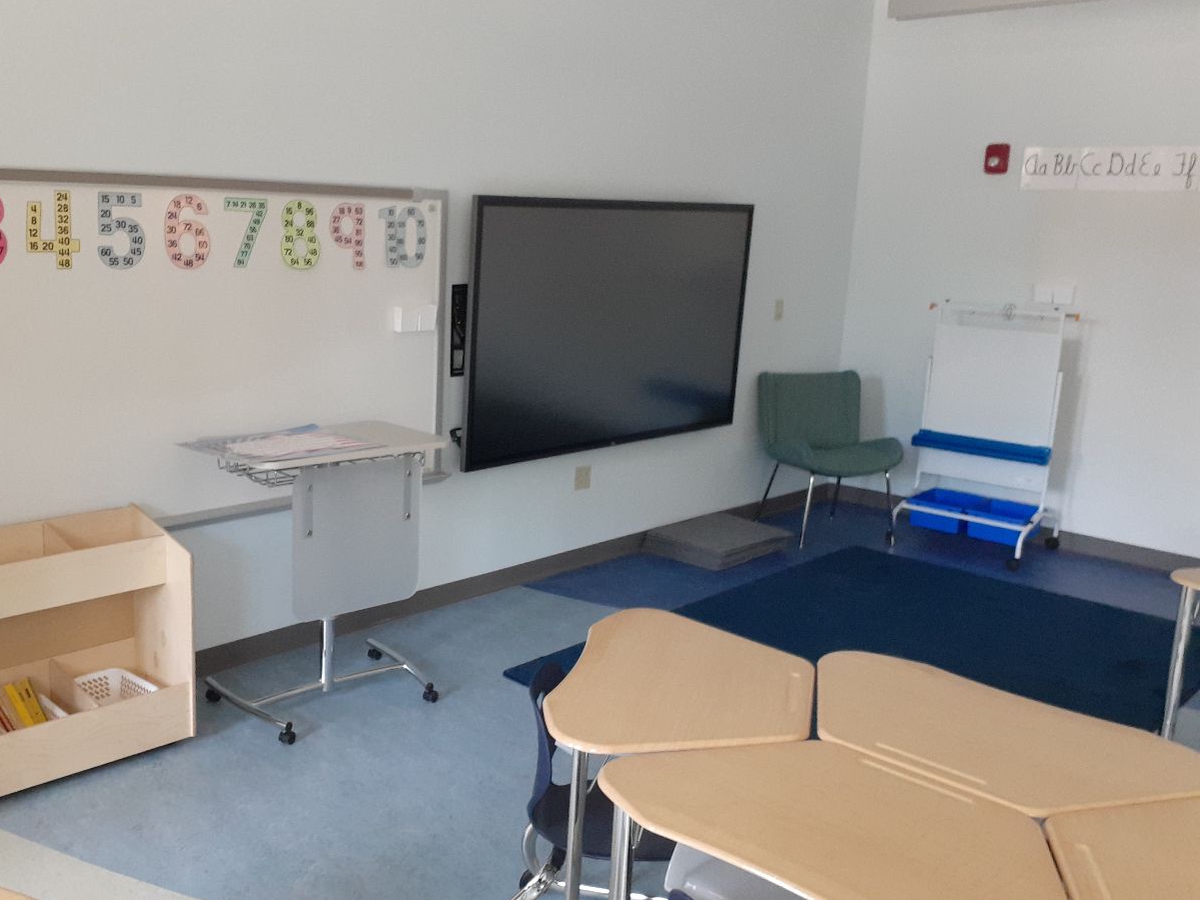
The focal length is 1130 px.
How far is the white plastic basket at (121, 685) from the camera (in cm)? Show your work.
Edge pixels: (74, 679), (158, 687)
Physical size ≈ 27.0 cm
Apparent size = √((158 - 74)² + (687 - 679)²) = 84 px
Depth = focal length · physical size / apparent size = 1130 · 27.0 / 84 = 363.2 cm
